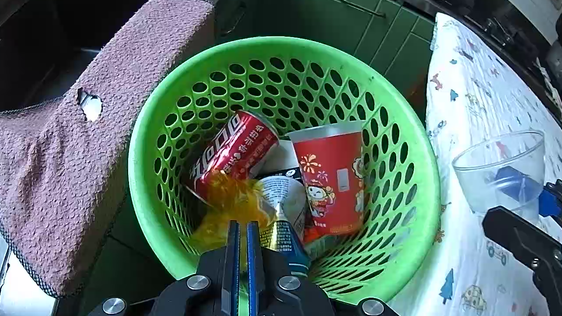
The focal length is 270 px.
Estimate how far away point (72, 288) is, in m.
0.167
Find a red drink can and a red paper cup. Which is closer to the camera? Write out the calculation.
Red drink can: pixel (235, 151), depth ≈ 28.5 cm
Red paper cup: pixel (328, 151), depth ≈ 25.5 cm
Depths: 25.5 < 28.5
Closer: red paper cup
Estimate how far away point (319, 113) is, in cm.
33.4
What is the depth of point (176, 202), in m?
0.261
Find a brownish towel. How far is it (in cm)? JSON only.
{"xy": [50, 167], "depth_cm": 19.8}
